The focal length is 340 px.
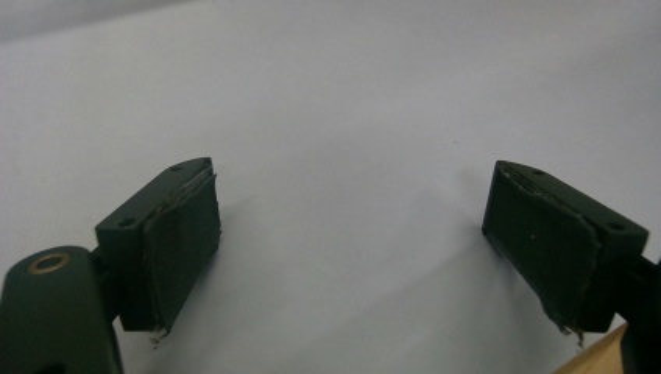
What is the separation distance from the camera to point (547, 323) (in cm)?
9.1

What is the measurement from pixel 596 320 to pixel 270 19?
17.1 centimetres

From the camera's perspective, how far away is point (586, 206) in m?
0.066

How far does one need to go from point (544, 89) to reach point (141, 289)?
16.3cm

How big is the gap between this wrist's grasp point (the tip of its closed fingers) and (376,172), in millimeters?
11

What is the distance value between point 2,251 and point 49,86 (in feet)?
0.245

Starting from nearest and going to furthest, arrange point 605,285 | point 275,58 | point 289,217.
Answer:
1. point 605,285
2. point 289,217
3. point 275,58

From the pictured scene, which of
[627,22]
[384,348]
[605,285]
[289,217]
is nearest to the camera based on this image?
[605,285]

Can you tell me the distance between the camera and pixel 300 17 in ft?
0.556

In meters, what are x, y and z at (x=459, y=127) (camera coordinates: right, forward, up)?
(0.050, 0.131, 0.023)

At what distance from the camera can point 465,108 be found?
0.447ft

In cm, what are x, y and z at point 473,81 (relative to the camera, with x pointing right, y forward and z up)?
(6.1, 14.5, 4.6)

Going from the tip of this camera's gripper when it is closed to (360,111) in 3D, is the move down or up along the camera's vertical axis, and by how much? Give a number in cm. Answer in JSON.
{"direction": "up", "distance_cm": 3.2}

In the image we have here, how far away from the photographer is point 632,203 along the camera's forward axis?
11.3 centimetres

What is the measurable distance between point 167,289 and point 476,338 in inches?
3.01

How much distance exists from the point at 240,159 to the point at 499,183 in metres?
0.082

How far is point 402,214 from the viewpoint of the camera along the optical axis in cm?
10.9

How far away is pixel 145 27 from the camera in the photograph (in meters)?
0.163

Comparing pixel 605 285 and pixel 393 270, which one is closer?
pixel 605 285

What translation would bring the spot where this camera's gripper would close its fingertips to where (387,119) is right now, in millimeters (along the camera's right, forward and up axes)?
(12, 20, 28)

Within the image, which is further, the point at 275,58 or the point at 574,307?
the point at 275,58

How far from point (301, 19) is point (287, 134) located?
0.254 feet

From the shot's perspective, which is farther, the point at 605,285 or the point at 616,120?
the point at 616,120

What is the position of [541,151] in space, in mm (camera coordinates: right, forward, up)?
(78, 125, 13)

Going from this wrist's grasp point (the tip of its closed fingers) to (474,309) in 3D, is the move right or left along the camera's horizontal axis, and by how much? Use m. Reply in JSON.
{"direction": "right", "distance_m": 0.030}

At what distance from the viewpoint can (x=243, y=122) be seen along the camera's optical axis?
0.424ft

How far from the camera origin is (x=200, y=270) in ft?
0.263
